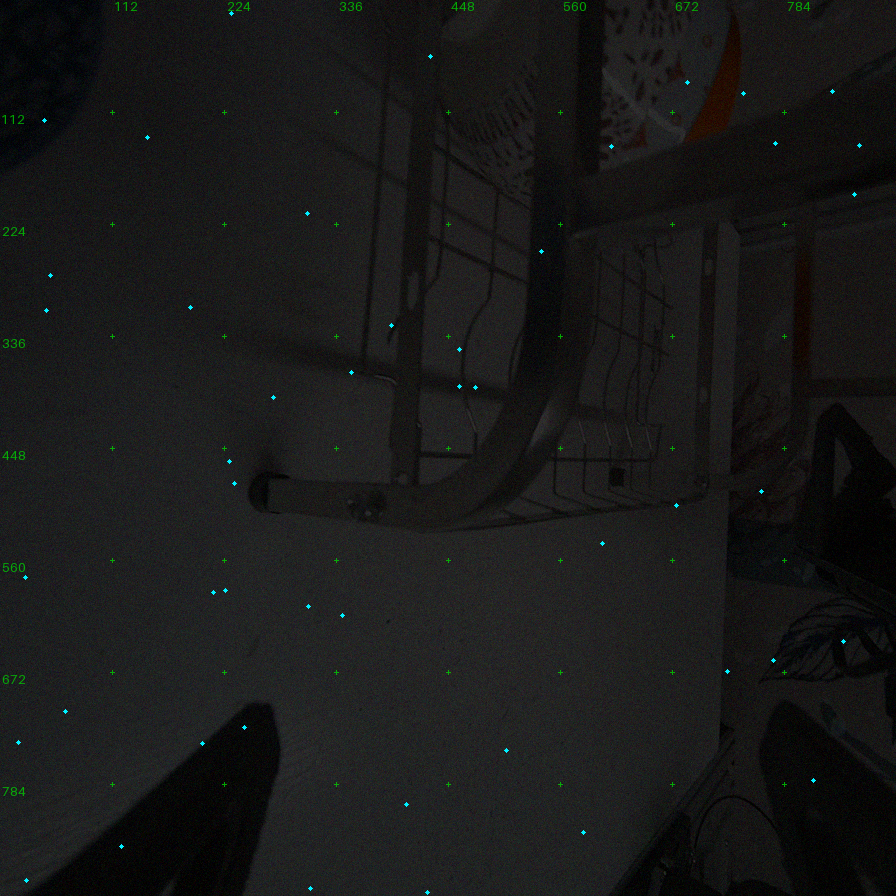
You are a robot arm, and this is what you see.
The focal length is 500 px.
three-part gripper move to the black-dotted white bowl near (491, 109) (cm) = 1 to the left; 11 up; 15 forward
